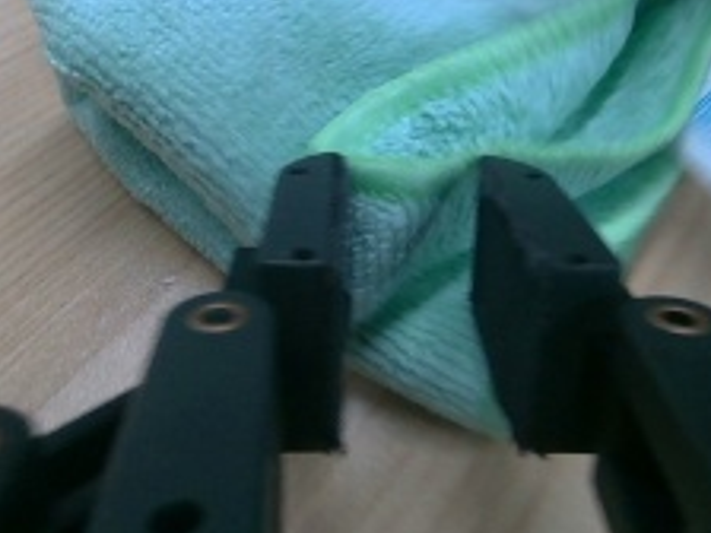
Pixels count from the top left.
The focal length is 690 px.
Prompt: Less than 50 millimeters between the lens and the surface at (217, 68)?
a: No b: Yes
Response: a: No

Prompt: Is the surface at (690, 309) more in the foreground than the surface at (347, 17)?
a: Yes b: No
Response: a: Yes

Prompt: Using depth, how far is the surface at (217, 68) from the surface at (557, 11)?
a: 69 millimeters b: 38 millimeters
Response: a: 69 millimeters

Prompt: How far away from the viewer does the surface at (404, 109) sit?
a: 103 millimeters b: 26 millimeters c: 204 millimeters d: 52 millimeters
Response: a: 103 millimeters

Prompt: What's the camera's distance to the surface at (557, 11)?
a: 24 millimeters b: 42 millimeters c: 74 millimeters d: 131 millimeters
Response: d: 131 millimeters

